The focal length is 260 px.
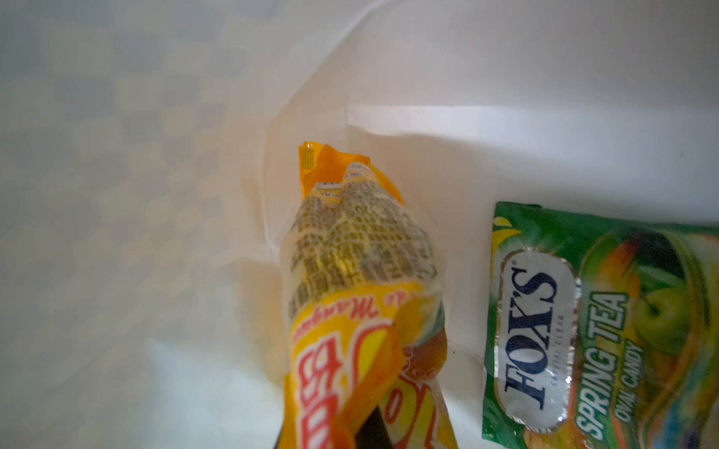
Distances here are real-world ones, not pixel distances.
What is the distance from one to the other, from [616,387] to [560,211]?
0.264 ft

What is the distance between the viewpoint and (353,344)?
6.2 centimetres

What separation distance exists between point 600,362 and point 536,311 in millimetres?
31

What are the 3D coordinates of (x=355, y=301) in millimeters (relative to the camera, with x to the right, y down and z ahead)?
(-1, 18, 67)

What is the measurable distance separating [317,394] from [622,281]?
14.4 centimetres

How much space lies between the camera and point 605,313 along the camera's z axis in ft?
0.414

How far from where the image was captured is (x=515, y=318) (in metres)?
0.150

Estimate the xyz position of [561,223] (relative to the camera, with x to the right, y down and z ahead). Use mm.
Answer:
(100, 0, 132)

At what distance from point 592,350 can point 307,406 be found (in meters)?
0.145

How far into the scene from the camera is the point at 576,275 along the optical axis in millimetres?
130

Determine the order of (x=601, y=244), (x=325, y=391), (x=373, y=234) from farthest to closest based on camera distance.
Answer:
(x=601, y=244) > (x=373, y=234) > (x=325, y=391)

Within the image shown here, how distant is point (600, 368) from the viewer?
5.07 inches

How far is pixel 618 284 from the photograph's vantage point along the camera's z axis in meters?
0.123

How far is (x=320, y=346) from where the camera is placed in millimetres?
64

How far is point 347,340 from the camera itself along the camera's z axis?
0.063m

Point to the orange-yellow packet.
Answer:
(355,274)

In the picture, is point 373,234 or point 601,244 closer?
point 373,234
